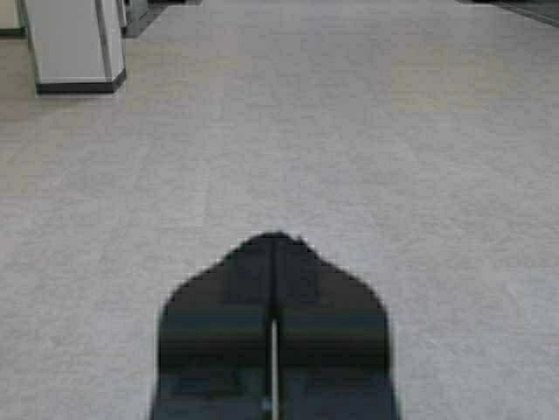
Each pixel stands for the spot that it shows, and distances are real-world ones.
Straight-line distance, the spot at pixel (300, 178) to the spot at pixel (71, 133): 1.45 meters.
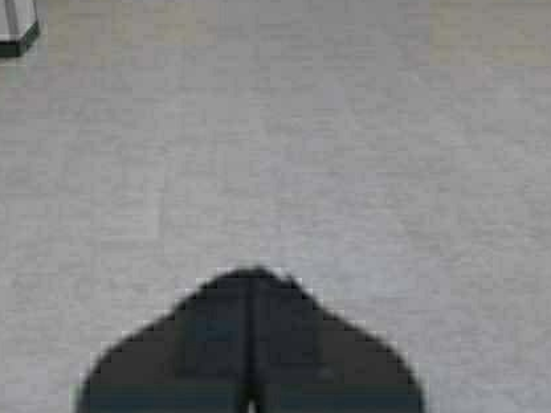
Straight-line distance, the spot at pixel (383, 290) to the spot at pixel (147, 53): 2.45 meters.
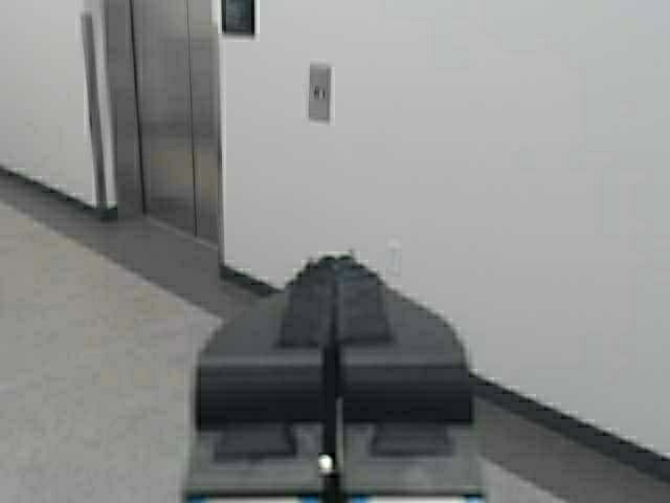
Straight-line distance, the spot at pixel (123, 117) to the spot at pixel (117, 340): 1.61 meters.
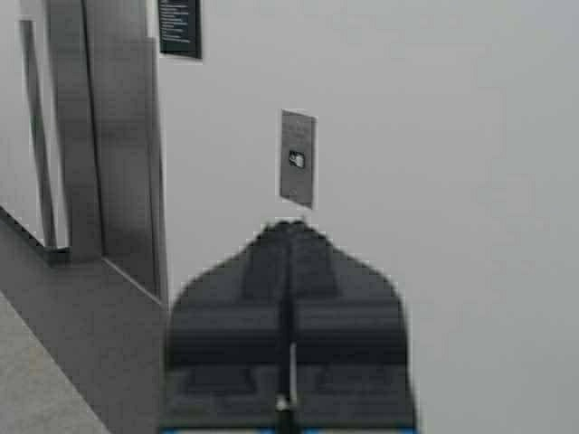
Straight-line distance, the spot at pixel (52, 158) to the spot at pixel (106, 304): 0.70 meters.
